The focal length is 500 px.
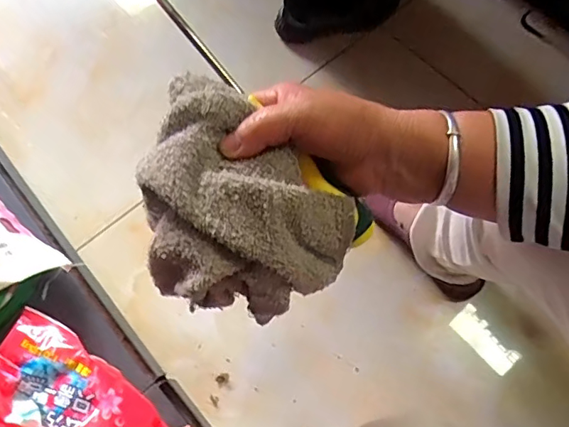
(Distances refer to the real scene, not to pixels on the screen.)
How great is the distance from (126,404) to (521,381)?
522 mm

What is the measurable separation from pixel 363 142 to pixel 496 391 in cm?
55.6

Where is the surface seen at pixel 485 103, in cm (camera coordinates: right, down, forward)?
(38.8, -21.2, 96.3)

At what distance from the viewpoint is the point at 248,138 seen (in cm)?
27.9

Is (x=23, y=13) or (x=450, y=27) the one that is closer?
(x=450, y=27)

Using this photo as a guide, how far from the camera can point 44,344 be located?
509 millimetres

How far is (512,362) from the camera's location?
2.289 ft

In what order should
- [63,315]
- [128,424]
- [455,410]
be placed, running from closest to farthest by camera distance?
[128,424], [63,315], [455,410]

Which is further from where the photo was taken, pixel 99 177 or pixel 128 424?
pixel 99 177

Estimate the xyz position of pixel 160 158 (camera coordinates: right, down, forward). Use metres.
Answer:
(-0.070, -0.031, 0.284)

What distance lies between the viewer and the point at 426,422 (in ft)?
2.250

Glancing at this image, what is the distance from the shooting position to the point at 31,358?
50.1 cm

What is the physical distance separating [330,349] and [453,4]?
26.97 inches

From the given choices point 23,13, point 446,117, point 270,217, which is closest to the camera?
point 270,217

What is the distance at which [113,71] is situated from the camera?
85.7 centimetres

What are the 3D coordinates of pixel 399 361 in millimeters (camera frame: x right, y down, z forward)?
(164, 211, 714)

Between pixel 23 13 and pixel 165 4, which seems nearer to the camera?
pixel 165 4

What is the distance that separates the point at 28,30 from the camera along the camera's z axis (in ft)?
3.260

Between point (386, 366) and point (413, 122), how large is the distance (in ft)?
1.659

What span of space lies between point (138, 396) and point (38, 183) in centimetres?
52.4

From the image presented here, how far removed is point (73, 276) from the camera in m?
0.622

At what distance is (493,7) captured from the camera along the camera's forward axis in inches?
36.63

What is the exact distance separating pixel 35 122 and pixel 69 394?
601mm
